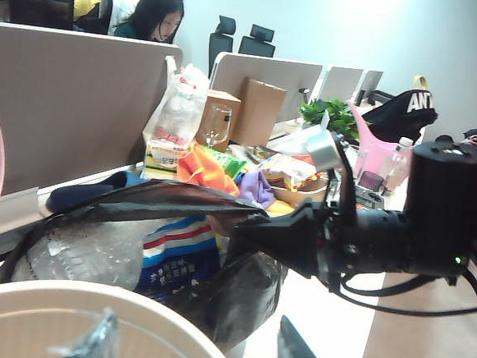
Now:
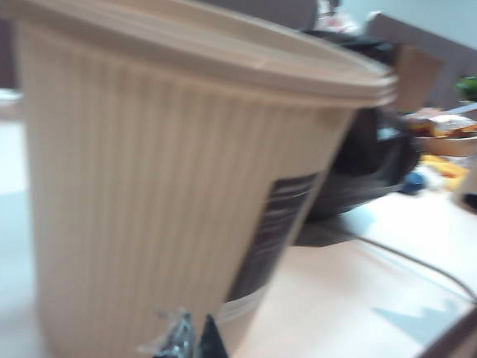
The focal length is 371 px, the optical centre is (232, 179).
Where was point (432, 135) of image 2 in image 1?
[286, 186]
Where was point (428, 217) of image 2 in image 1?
[294, 296]
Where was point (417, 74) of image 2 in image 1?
[265, 106]
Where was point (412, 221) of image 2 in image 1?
[282, 310]
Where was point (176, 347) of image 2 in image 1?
on the gripper
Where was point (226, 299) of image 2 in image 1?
out of view
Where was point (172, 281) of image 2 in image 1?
out of view
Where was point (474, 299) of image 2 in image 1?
out of view
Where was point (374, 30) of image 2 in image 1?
[223, 71]
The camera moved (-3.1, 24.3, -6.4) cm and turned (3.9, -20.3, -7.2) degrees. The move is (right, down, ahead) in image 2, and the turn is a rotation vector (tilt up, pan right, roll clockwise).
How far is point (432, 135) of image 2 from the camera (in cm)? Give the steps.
In image 1: (286, 186)
Lens distortion: small
With the camera's turn undone = (286, 186) rotated by (-3.9, 20.3, 7.2) degrees = (431, 231)
Parallax in y = 231 - 135 = 96 px
Pixels from centre = 231 - 179 = 52 px
Depth = (focal length * move down - pixels from centre * move ahead) / parallax = (371 * 24.3 - 52 * (-6.4)) / 96 = (9015.3 - (-332.8)) / 96 = 9348.1 / 96 = 97.4 cm
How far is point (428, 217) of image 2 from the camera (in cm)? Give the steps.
In image 1: (294, 296)
Lens distortion: small
With the camera's turn undone = (294, 296) rotated by (-3.9, 20.3, 7.2) degrees = (427, 359)
Parallax in y = 359 - 217 = 142 px
Pixels from centre = 359 - 179 = 180 px
Depth = (focal length * move down - pixels from centre * move ahead) / parallax = (371 * 24.3 - 180 * (-6.4)) / 142 = (9015.3 - (-1152)) / 142 = 10167.3 / 142 = 71.6 cm
